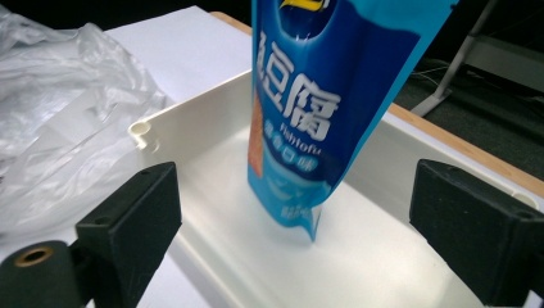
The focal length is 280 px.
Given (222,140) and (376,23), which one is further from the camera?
(222,140)

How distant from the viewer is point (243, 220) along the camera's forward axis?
0.284 m

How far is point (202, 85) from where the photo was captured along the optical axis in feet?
1.447

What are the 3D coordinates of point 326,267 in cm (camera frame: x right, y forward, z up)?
(5.2, 25.7, -10.4)

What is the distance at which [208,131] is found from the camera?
1.065 ft

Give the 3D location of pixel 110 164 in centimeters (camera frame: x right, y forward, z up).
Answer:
(-15.0, 25.9, -0.9)

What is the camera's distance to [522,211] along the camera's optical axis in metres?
0.063

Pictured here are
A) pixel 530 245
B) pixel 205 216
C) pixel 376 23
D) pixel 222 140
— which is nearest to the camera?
pixel 530 245

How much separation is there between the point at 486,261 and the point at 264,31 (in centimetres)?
16.8

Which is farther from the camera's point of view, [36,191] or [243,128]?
[243,128]

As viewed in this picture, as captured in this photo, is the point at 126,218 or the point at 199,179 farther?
the point at 199,179

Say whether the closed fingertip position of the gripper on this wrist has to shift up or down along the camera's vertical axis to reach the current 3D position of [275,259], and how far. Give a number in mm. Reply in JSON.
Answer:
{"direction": "down", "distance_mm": 89}

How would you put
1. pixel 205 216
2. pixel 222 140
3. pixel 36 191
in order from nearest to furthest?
pixel 36 191 → pixel 205 216 → pixel 222 140

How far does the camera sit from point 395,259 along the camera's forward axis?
0.873 ft

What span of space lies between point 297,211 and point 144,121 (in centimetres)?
16.4

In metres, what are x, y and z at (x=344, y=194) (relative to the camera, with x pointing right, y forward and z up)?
(0.083, 0.313, -0.044)

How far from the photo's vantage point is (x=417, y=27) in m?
0.116

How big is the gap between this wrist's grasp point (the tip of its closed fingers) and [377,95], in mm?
68

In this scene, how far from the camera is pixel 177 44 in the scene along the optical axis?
522mm

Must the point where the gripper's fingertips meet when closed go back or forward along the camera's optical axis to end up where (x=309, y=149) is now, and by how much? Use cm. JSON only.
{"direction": "forward", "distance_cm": 8.1}

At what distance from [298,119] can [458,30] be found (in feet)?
5.296

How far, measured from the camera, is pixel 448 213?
7.8 cm

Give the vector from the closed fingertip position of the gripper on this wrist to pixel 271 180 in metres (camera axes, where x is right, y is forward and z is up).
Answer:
(-0.009, 0.133, -0.014)

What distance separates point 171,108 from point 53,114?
21.0 centimetres

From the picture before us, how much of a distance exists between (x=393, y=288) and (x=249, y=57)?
0.421m

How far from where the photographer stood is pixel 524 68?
46.37 inches

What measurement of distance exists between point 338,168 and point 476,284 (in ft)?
0.424
